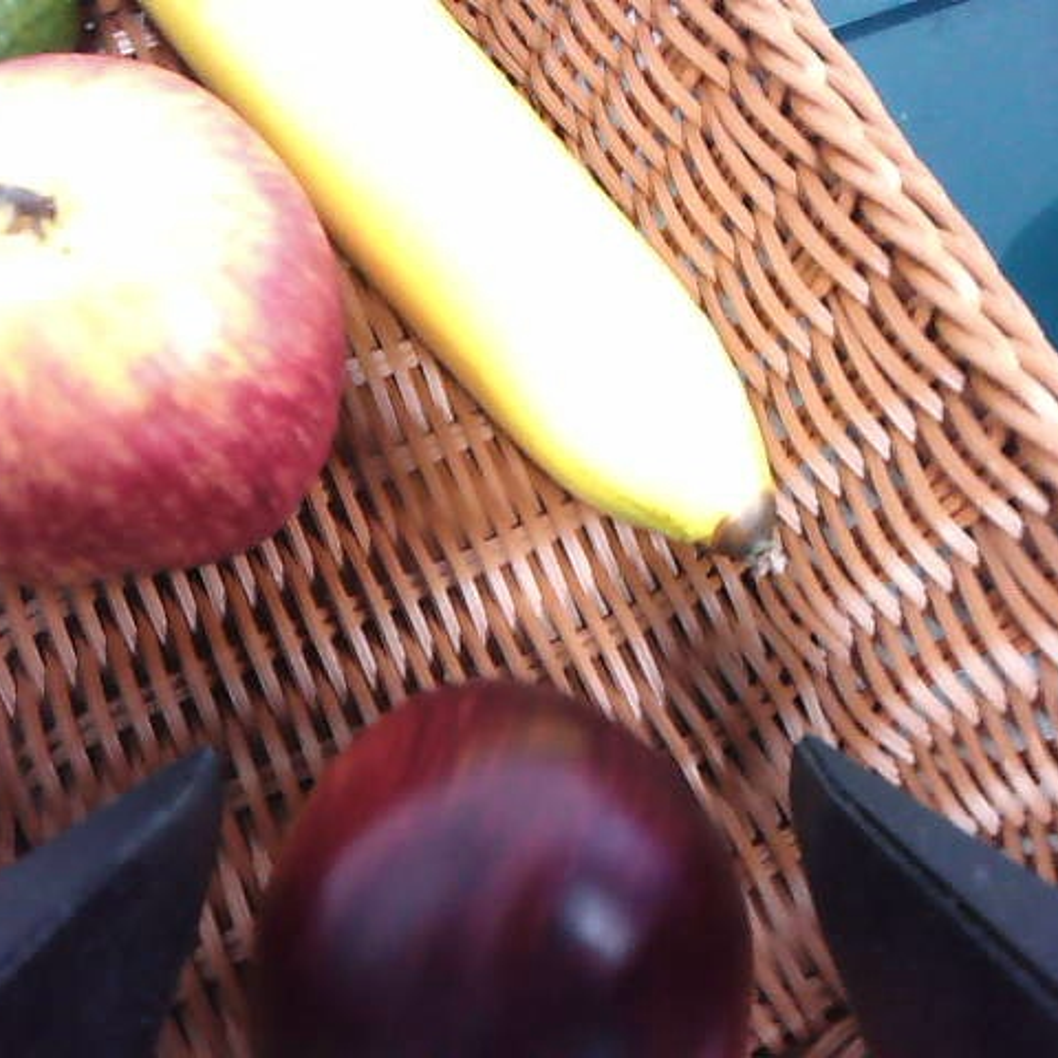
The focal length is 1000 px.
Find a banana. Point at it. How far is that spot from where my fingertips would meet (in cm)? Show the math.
Where the fingertips would meet: at (518, 770), depth ≈ 12.3 cm
Banana: at (437, 177), depth ≈ 15.5 cm
Ahead = object depth − fingertip depth = 15.5 − 12.3 = 3.2 cm
Right of the fingertips ≈ -1.2 cm
Down from the fingertips ≈ -8.4 cm
Distance = √(ahead² + right² + down²) = √(3.2² + (-1.2)² + (-8.4)²) = 9.1 cm
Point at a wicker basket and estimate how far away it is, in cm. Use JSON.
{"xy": [975, 618], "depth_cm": 14.7}
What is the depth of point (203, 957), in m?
0.16
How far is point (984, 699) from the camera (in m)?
0.15
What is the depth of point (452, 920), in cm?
10.2
